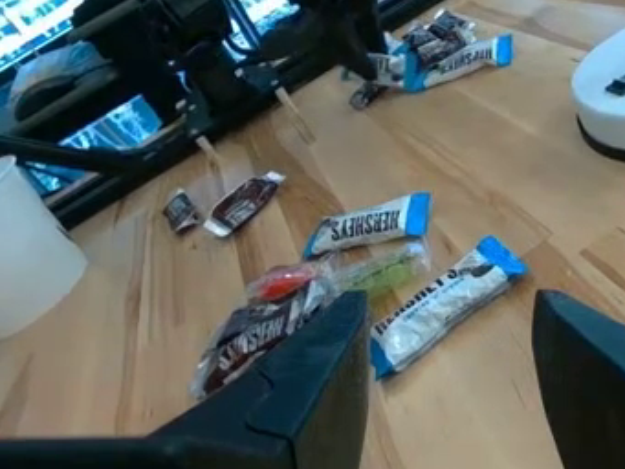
[request] In this picture, how far from the camera is the spot at pixel <292, 105> in centimetres? Round it. Tell me briefly.
[reply] I'd estimate 66 centimeters.
[request] nearer the camera? the spot at pixel <316, 176> or the spot at pixel <356, 81>
Tell me briefly.
[reply] The spot at pixel <316, 176>.
[request] the depth at the spot at pixel <72, 314> in centimetres? Round it. Tell me briefly.
[reply] 55 centimeters, roughly.
[request] the camera and the spot at pixel <374, 26> less than 30 centimeters apart?
[reply] No
[request] Which sits in front relative to the camera, the spot at pixel <389, 178> or the spot at pixel <578, 462>? Tell me briefly.
[reply] It looks like the spot at pixel <578, 462> is nearer.
